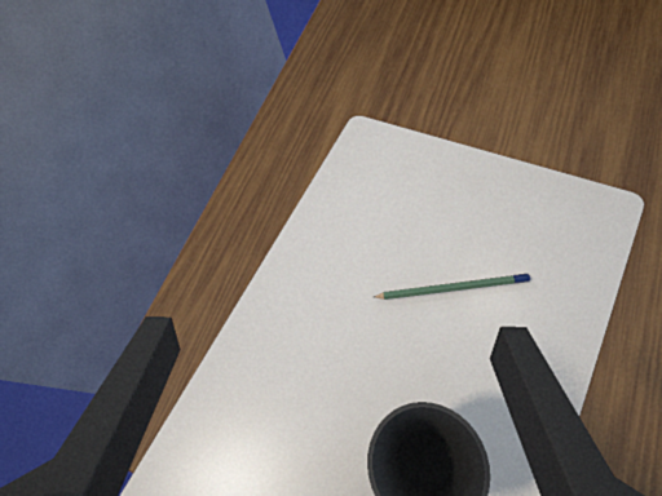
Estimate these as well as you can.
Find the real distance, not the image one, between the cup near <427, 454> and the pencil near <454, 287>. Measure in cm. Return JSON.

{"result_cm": 14}

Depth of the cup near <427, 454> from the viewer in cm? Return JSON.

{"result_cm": 33}

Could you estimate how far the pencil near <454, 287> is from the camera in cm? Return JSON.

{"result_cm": 38}

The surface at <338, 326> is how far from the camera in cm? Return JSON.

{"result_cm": 39}

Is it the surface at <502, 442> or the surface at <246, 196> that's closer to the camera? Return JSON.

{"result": "surface at <502, 442>"}

